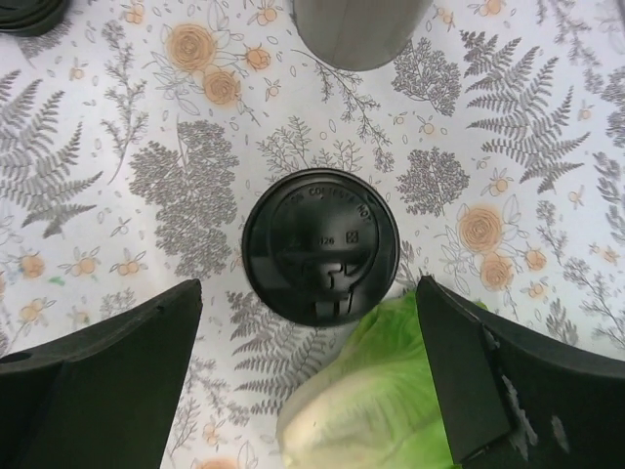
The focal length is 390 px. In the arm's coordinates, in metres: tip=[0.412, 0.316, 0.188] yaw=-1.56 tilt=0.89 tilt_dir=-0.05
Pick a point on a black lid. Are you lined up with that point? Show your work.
Black lid: at (322, 234)
Where the gripper would land if lowered vertically: (303, 276)
Offset right in the picture ≈ 0.010 m
Offset up in the picture ≈ 0.022 m
Picture right, in the arm's axes = (cos(yaw), sin(yaw)) = (cos(-1.56), sin(-1.56)) = (0.011, -1.000)
Picture up, in the arm's axes = (-sin(yaw), cos(yaw)) = (1.000, 0.011)
Move = offset right × picture right + offset up × picture up = 0.010 × (0.011, -1.000) + 0.022 × (1.000, 0.011) = (0.022, -0.010) m
Goal = tip + move = (0.412, 0.316) + (0.022, -0.010) = (0.434, 0.306) m
Length of the move = √(0.022² + (-0.010)²) = 0.024 m
Lined up (within 0.02 m)? 0.024 ≥ 0.02, so no
